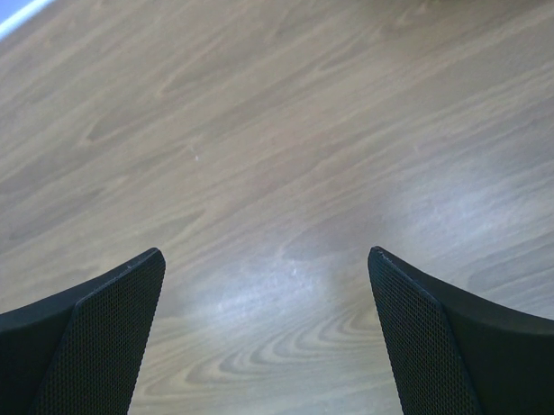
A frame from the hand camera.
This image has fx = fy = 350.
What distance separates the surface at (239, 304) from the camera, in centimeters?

approx. 29.7 centimeters

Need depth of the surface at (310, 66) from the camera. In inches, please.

approx. 12.5 inches

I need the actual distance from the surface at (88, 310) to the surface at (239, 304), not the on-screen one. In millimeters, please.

approx. 215 millimeters

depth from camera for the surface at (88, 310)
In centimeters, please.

approx. 9.0 centimeters

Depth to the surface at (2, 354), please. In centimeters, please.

approx. 6.3 centimeters

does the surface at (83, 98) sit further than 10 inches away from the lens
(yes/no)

yes

